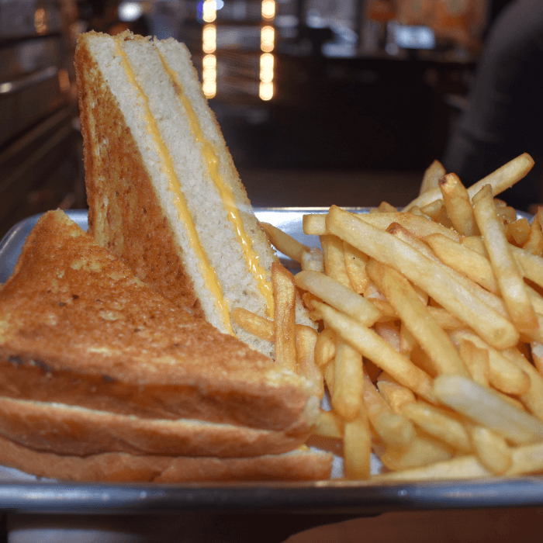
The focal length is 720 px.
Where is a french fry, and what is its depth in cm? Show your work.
Pixel: (424, 277)
Edges: (330, 210), (517, 340)
Size in pixels = sqrt((517 - 330)^2 + (340 - 210)^2) = 228 px
Actual size ≈ 7.6 cm
Depth = focal length * actual size / size in pixels = 720 * 7.6 / 228 = 24.0 cm
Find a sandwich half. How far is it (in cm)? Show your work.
Pixel: (168, 181)
Edges: (98, 34), (266, 353)
Size in pixels = sqrt((266 - 98)^2 + (353 - 34)^2) = 361 px
Actual size ≈ 14.3 cm
Depth = focal length * actual size / size in pixels = 720 * 14.3 / 361 = 28.5 cm
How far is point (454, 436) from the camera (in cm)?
21.9
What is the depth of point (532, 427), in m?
0.215
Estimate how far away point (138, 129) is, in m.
0.283
